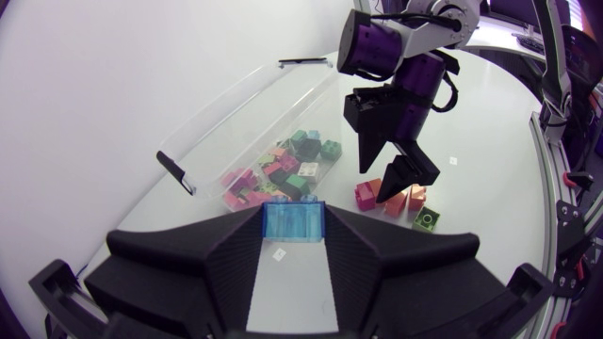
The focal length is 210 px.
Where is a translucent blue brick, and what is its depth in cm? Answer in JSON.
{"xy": [295, 222], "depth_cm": 10.1}
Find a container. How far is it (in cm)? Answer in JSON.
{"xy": [236, 102], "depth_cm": 37.7}
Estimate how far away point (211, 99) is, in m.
0.640
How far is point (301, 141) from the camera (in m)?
0.288
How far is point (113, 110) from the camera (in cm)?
40.9
